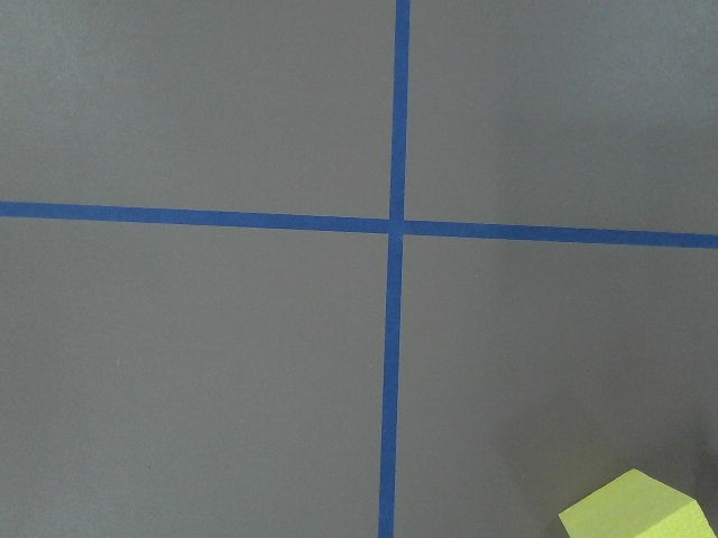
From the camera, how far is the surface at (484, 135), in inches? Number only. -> 14.2
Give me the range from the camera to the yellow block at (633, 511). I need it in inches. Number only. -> 12.1
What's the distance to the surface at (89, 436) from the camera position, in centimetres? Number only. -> 33.6
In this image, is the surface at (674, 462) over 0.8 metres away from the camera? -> No
